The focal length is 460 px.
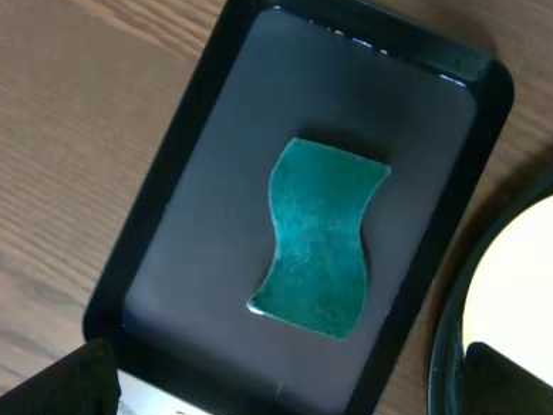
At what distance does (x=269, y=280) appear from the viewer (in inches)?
11.67

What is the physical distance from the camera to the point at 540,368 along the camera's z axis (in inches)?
11.88

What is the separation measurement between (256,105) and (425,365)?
0.215 m

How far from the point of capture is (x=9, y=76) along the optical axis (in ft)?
1.129

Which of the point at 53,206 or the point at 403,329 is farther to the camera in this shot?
the point at 53,206

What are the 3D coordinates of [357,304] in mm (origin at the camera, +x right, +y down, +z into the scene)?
(51, 62, 292)

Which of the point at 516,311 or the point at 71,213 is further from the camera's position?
the point at 71,213

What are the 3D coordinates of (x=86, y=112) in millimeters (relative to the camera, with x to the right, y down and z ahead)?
(-139, -69, 338)

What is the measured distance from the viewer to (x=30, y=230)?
339mm

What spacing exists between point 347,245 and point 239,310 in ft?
0.299

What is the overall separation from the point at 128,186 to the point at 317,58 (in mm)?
163

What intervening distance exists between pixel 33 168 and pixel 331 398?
270mm

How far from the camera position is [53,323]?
13.22 inches

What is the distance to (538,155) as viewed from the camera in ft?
1.027

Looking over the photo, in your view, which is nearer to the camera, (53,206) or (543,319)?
(543,319)

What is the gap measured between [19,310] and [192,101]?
0.198m

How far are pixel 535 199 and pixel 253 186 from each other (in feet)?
0.618

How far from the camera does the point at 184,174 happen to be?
32.9cm

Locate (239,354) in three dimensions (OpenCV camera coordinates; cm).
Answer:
(-2.6, 10.3, 32.3)

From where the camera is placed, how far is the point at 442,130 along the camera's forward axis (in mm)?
316

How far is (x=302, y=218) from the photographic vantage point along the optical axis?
11.56 inches
